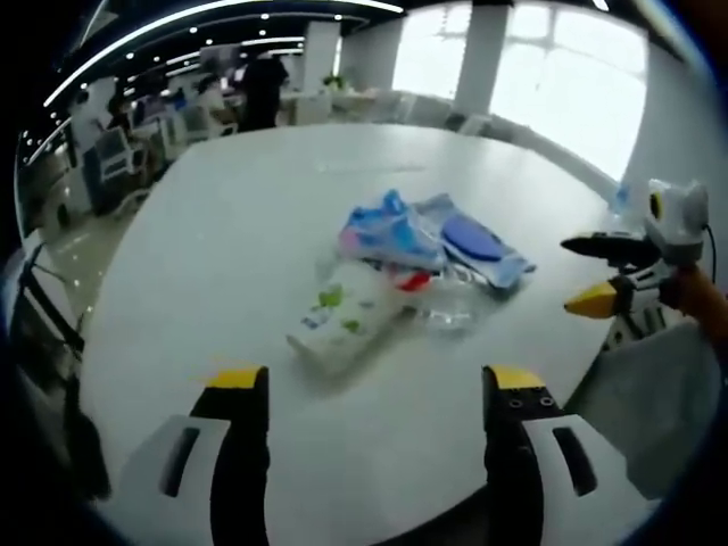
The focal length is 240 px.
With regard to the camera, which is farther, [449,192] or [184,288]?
[449,192]

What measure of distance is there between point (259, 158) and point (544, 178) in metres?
1.171

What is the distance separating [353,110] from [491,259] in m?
3.179

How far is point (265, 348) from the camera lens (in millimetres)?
202

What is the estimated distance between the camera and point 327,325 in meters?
0.169

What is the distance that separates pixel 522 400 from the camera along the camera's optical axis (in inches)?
2.82

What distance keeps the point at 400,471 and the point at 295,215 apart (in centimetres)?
36.3

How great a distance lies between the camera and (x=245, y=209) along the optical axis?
1.196 feet

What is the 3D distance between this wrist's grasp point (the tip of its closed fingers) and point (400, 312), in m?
0.134

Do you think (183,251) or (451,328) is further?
(183,251)

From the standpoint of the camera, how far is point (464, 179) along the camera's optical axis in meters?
0.588

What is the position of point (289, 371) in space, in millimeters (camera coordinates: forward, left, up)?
(190, 75, -93)

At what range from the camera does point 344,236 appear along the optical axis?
0.218 metres

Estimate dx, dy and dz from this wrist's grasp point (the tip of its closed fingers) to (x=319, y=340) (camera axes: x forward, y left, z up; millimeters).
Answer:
(39, 36, -2)

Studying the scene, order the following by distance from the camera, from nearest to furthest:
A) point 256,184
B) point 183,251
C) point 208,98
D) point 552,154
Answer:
point 183,251 → point 256,184 → point 208,98 → point 552,154

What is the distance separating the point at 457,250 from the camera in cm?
32.6

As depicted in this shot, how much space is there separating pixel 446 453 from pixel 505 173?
34.25 inches

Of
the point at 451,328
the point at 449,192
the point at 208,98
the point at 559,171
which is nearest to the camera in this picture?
the point at 451,328

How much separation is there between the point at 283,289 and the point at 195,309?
112 millimetres

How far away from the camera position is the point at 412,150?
0.718 meters

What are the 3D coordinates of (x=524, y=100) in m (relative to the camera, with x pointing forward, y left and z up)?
(1.737, -1.611, 1.770)

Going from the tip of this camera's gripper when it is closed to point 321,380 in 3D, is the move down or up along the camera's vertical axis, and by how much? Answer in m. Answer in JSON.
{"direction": "down", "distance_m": 0.048}

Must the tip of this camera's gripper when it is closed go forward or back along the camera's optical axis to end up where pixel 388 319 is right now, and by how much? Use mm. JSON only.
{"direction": "forward", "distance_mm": 85}

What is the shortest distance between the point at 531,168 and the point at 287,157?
1097 millimetres

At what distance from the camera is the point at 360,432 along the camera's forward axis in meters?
0.160

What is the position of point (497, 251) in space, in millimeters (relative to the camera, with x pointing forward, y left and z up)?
(333, -187, 22)

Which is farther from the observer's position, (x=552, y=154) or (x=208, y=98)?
(x=552, y=154)
